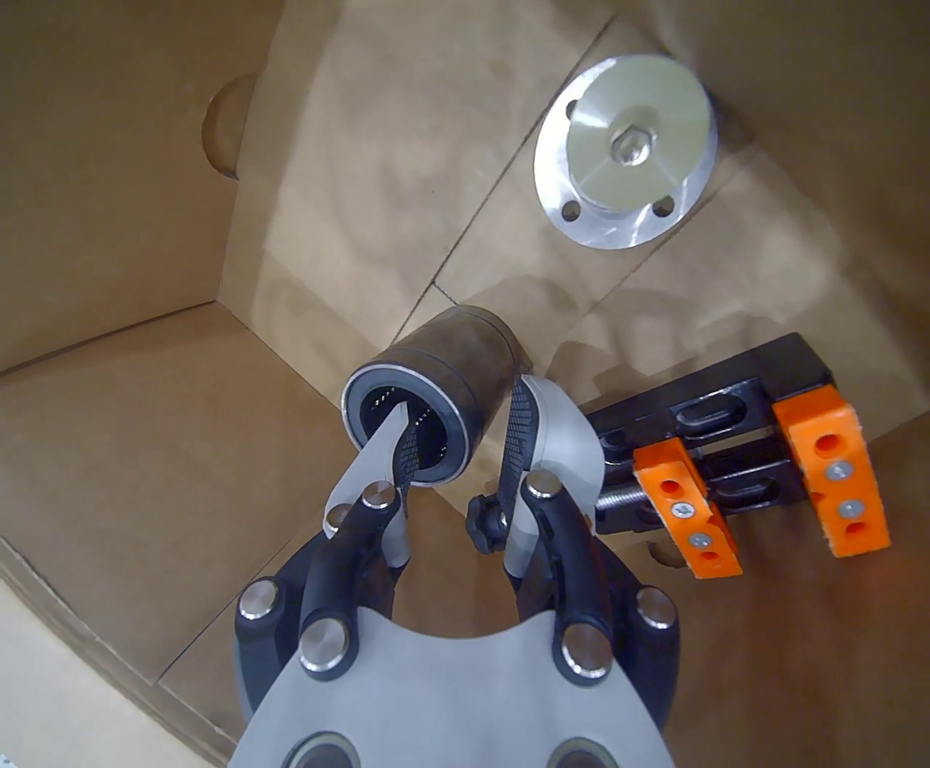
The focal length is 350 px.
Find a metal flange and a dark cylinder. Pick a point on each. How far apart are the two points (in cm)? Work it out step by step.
Metal flange: pixel (624, 153), depth: about 10.7 cm
Dark cylinder: pixel (437, 387), depth: about 11.3 cm
Offset across the image: about 9.7 cm
Depth offset = 11.3 - 10.7 = 0.6 cm
Straight-line distance = sqrt(offset across the image^2 + depth offset^2) = sqrt(9.7^2 + 0.6^2) = 9.7 cm
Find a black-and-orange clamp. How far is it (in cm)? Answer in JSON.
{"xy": [734, 465], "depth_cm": 13.6}
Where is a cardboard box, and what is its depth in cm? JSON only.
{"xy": [108, 220], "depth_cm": 13.3}
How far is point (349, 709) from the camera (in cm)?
5.3
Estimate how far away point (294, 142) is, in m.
0.156
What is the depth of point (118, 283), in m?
0.158
